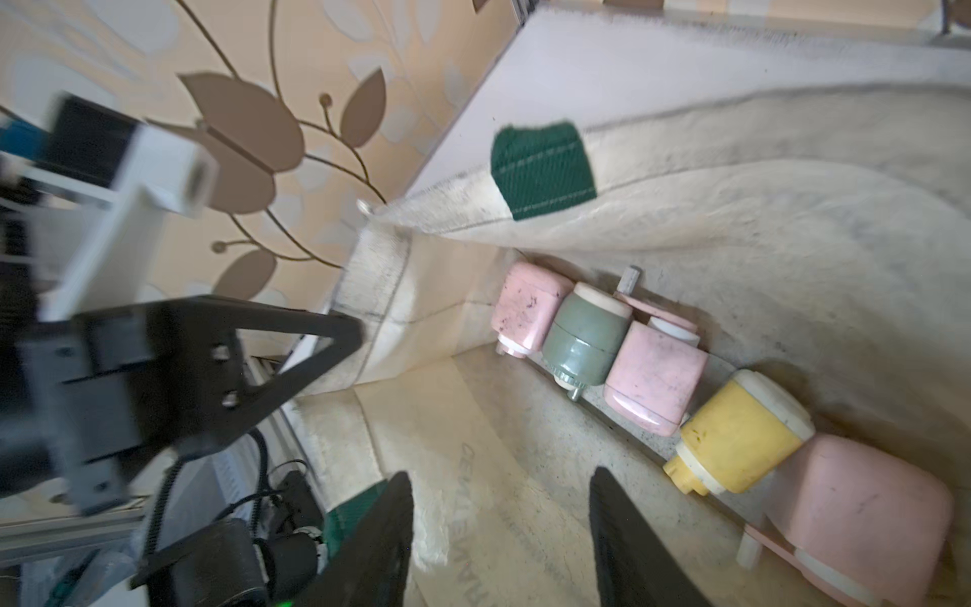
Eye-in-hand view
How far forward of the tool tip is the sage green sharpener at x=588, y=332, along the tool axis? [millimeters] 163 mm
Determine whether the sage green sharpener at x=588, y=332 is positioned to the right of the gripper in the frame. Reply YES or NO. YES
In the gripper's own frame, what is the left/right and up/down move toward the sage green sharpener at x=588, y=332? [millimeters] right: 75 mm; down: 50 mm
